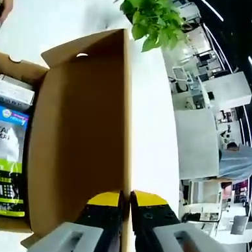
Question: Point 14,181 is how far from the camera?
A) 7.5 cm
B) 3.6 cm
C) 15.6 cm
Answer: C

Question: Work out how far point 198,98 is from the camera's viewpoint.
A) 170.7 cm
B) 315.0 cm
Answer: B

Question: what depth is point 47,88 at
A) 20.7 cm
B) 33.0 cm
C) 52.6 cm
D) 13.0 cm
Answer: A

Question: What is the true 3D distance from point 55,197 to point 14,181?
A) 9.2 cm
B) 14.3 cm
Answer: A

Question: Of the two, point 55,197 and point 134,164, which is closest to the camera?
A) point 55,197
B) point 134,164
Answer: A

Question: Could you work out the distance between point 198,98 and point 134,164?
A) 336.3 cm
B) 628.9 cm
Answer: A

Question: Give the depth of point 214,127 relative to the camera.
A) 38.0 cm
B) 77.3 cm
Answer: B

